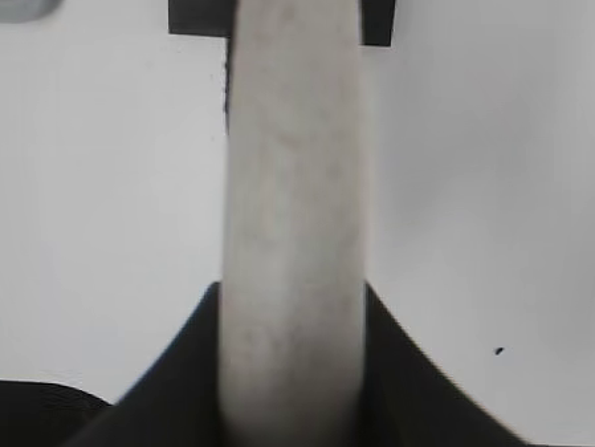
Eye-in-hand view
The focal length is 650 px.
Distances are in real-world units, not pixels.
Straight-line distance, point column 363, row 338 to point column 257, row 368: 1.7 cm.
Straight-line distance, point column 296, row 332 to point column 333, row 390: 0.9 cm.
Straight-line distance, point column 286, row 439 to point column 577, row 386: 26.2 cm.
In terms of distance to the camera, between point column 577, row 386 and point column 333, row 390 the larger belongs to point column 577, row 386.
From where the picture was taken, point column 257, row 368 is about 8.6 cm away.
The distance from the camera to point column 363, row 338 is 9.4 cm.
